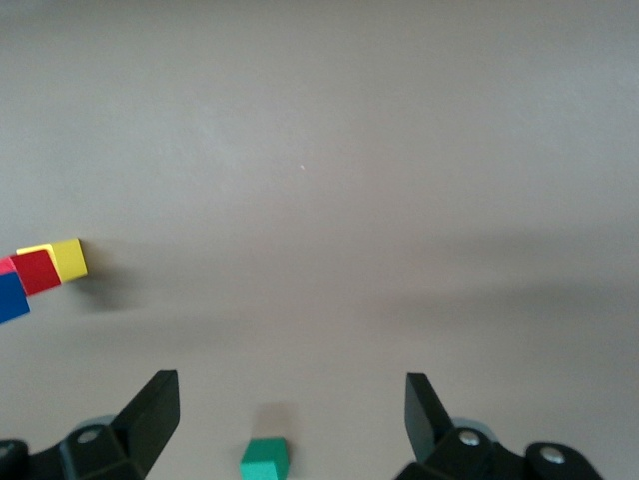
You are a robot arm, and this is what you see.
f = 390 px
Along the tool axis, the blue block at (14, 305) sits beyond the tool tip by 25.4 cm.
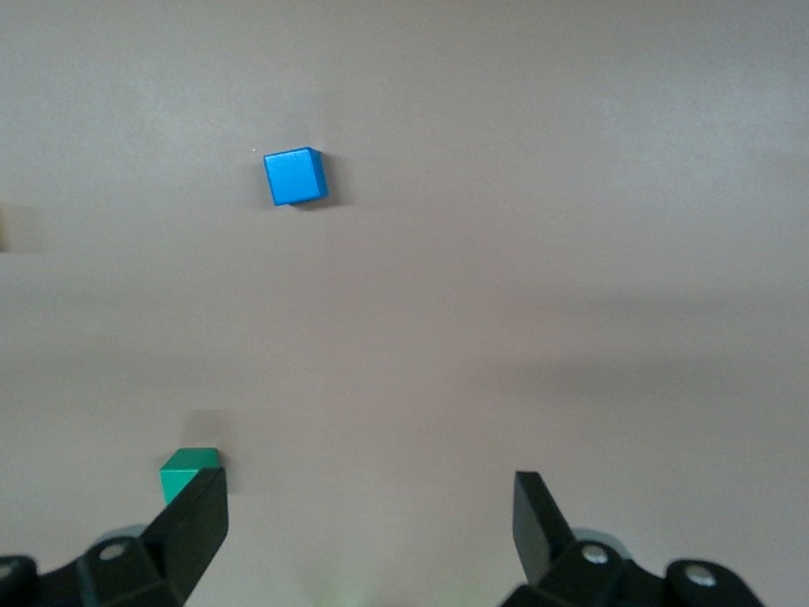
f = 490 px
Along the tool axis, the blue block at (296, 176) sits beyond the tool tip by 34.1 cm.
